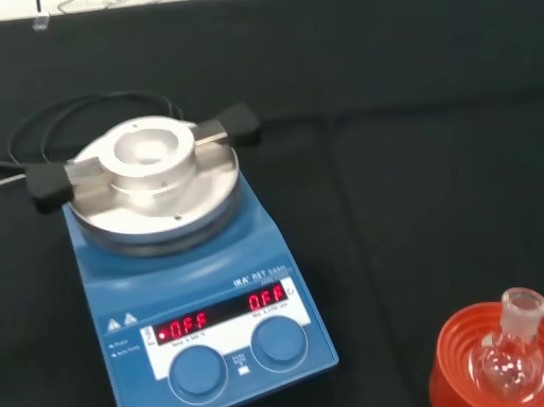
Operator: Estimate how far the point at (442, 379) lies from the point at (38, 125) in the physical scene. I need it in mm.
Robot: 537
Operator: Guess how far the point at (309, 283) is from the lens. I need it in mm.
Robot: 554
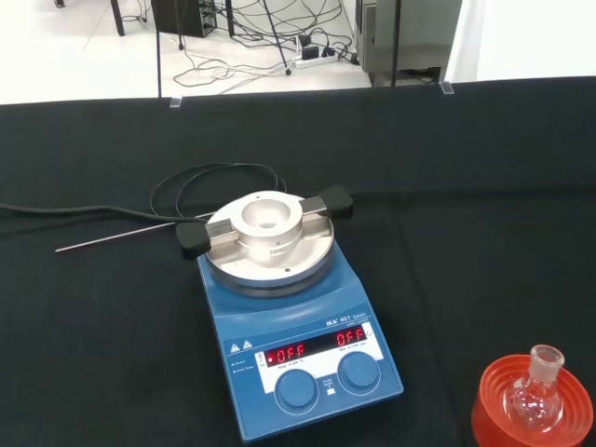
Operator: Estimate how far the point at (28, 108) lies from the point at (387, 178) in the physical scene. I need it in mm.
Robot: 660
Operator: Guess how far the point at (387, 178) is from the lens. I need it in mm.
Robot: 847
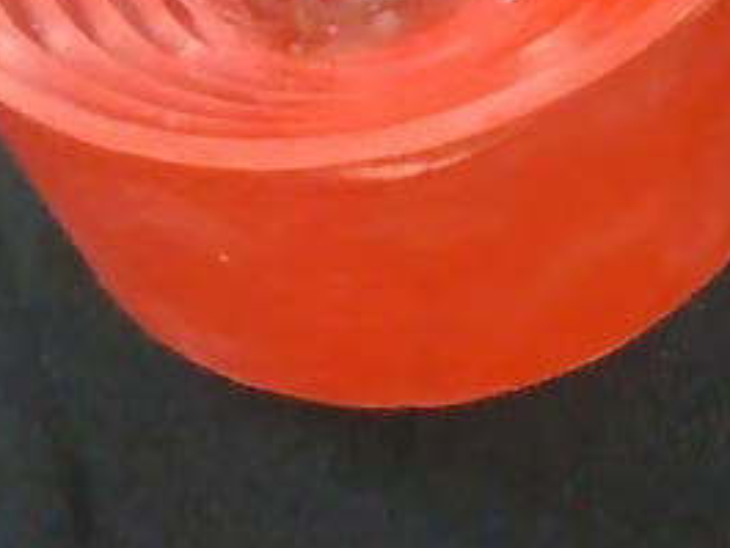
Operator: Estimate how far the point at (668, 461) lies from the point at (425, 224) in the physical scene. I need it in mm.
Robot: 43
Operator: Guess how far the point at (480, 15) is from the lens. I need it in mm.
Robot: 167
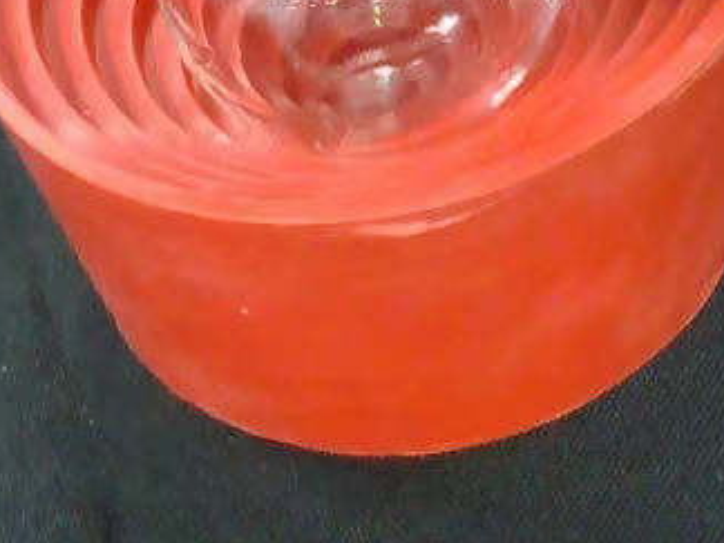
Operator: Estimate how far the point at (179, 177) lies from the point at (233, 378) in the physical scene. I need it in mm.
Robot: 30
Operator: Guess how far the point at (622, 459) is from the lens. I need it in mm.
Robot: 167
